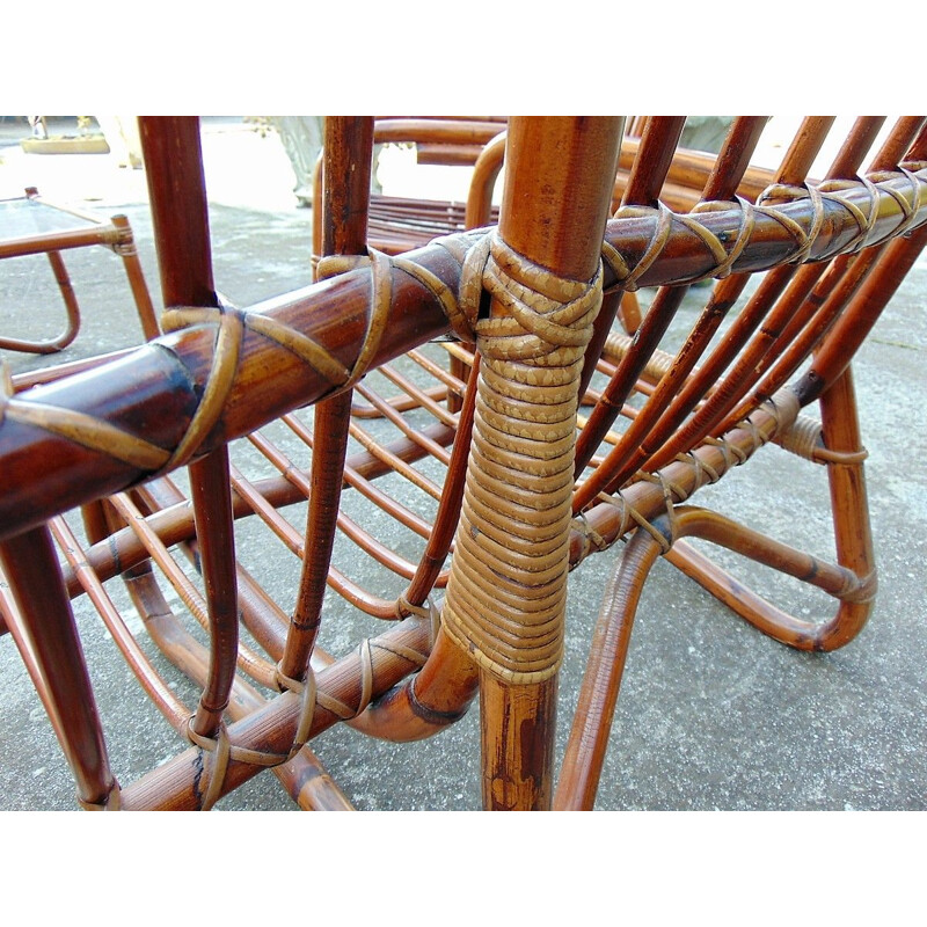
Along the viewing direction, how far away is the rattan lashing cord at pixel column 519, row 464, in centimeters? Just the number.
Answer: 35
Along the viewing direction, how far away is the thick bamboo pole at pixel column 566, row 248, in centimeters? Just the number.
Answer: 30
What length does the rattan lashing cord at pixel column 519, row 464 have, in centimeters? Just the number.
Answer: 16
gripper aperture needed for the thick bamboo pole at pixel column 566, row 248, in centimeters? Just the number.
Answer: 3
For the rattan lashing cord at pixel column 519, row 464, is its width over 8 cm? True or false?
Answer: false
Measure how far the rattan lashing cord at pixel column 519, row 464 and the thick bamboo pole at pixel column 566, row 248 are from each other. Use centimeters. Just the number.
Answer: 8
